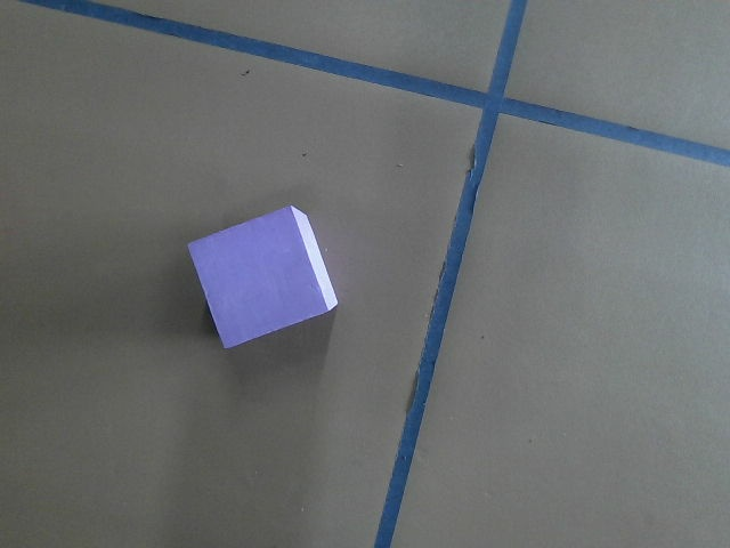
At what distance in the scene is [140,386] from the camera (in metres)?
0.343

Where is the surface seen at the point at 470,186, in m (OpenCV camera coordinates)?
(0.066, -0.054, 0.336)

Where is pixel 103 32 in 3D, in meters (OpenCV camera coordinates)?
(-0.171, -0.156, 0.342)

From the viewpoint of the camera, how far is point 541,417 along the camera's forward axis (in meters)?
0.335

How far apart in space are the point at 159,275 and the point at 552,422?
27.0 cm

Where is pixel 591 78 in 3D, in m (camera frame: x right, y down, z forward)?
(0.142, -0.123, 0.333)

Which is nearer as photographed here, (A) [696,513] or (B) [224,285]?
(B) [224,285]

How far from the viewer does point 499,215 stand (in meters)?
0.335

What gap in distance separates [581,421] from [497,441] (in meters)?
0.054

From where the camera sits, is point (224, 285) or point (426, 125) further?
point (426, 125)

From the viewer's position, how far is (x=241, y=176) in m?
0.340

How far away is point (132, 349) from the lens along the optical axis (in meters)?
0.343

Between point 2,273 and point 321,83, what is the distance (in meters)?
0.242

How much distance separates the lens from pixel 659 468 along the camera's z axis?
333 millimetres

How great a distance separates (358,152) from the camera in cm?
33.7

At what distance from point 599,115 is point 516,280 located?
116 millimetres

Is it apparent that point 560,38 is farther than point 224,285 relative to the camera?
Yes

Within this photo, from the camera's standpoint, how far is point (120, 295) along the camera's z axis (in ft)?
1.125

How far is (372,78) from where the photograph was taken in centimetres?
33.6

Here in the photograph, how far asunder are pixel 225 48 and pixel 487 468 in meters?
0.318

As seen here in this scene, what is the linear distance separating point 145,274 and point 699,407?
1.193 ft
